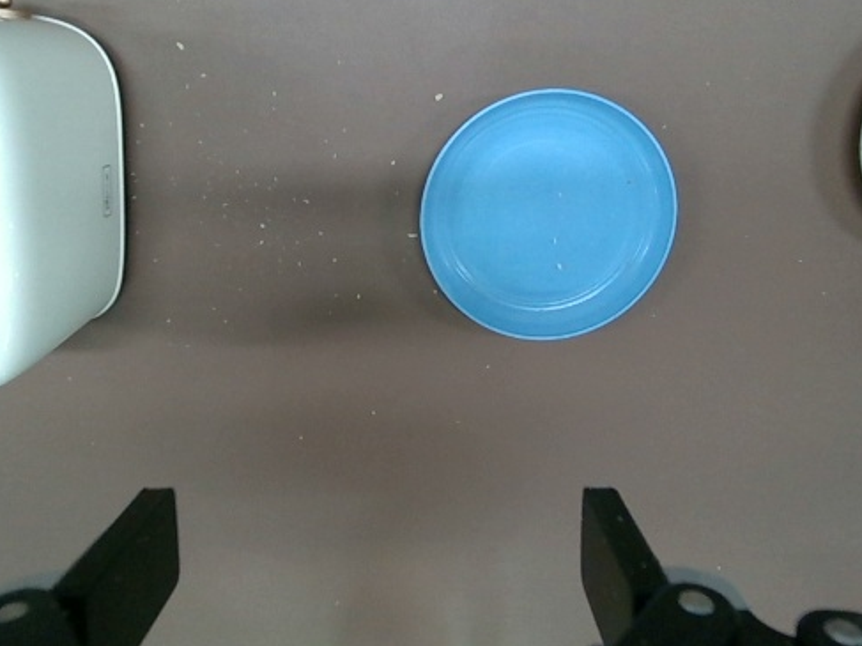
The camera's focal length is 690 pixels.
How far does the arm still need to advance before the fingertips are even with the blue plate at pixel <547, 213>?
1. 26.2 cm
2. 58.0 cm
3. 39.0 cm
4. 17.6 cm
3
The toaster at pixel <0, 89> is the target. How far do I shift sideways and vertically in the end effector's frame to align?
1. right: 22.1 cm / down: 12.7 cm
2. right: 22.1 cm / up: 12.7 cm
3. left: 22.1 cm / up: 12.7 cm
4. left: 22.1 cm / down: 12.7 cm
3
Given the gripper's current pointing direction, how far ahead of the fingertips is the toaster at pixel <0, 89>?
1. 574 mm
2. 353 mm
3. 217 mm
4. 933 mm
3
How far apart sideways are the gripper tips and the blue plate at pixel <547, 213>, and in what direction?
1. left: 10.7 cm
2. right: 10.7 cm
2
